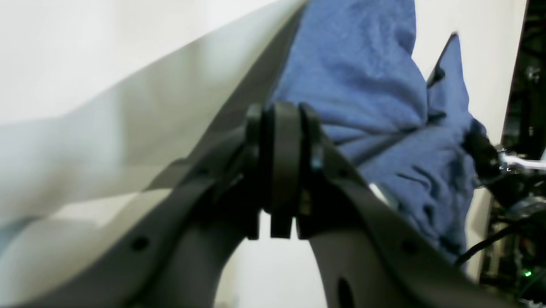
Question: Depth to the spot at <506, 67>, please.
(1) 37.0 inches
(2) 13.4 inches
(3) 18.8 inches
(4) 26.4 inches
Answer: 4

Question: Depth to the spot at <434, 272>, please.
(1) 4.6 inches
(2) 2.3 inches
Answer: 2

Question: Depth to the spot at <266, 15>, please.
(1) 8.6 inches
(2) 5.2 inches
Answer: 1

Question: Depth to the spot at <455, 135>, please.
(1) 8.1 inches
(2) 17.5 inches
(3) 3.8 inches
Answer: 2

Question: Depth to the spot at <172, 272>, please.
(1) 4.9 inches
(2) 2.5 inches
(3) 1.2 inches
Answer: 2

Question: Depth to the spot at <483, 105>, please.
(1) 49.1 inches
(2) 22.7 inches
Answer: 2

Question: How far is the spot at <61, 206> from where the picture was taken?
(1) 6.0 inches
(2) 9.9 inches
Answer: 1

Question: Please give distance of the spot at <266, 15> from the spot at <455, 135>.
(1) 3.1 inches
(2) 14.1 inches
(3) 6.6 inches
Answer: 2

